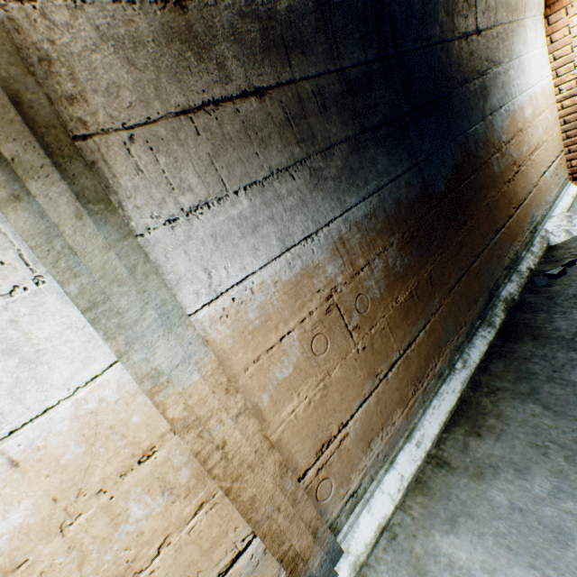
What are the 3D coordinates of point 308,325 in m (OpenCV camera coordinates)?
(0.10, 0.19, 1.43)

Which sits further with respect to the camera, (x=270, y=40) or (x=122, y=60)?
(x=270, y=40)

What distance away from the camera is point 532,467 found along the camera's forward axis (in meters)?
1.55

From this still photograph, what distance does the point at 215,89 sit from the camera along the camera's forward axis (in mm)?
1149

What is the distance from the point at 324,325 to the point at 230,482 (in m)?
0.79

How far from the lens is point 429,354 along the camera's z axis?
6.70 feet

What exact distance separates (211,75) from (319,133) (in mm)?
584

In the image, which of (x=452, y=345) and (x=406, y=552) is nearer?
(x=406, y=552)

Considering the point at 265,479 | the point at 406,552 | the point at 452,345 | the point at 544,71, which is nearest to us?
the point at 265,479

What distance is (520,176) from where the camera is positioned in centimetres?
306

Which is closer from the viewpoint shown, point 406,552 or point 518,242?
point 406,552

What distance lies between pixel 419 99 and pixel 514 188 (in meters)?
1.72

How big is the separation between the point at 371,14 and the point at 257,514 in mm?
2616

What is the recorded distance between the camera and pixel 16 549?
83 cm

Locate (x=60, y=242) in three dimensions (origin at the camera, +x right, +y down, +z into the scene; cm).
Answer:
(-68, -14, 86)

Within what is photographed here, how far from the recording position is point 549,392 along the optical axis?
185cm

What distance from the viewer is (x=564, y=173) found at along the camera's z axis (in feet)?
13.1

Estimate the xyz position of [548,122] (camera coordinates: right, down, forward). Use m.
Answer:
(3.26, -2.08, 3.61)

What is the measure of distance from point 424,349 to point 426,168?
1278 mm

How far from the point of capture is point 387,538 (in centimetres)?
156

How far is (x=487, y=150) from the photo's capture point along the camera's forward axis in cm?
261

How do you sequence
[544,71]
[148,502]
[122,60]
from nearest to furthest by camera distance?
[122,60] < [148,502] < [544,71]

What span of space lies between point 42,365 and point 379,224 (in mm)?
1676
